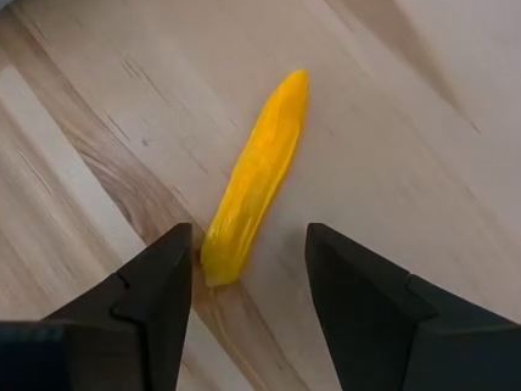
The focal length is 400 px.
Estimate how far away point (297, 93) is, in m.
0.117
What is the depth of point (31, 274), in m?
0.110
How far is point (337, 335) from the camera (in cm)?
8.5
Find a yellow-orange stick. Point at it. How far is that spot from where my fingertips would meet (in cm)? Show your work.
Where the fingertips would meet: pixel (257, 244), depth ≈ 11.0 cm
Yellow-orange stick: pixel (270, 147), depth ≈ 11.1 cm
Ahead = object depth − fingertip depth = 11.1 − 11.0 = 0.1 cm
Right of the fingertips ≈ 0.4 cm
Down from the fingertips ≈ -2.7 cm
Distance = √(ahead² + right² + down²) = √(0.1² + 0.4² + (-2.7)²) = 2.7 cm
